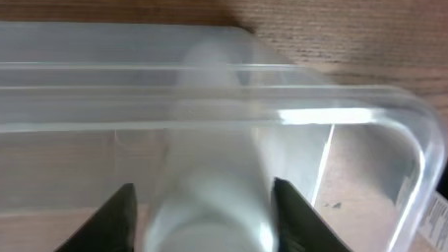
[INFO] jaw tip to the small white bottle at (210, 197) distance: 22 millimeters
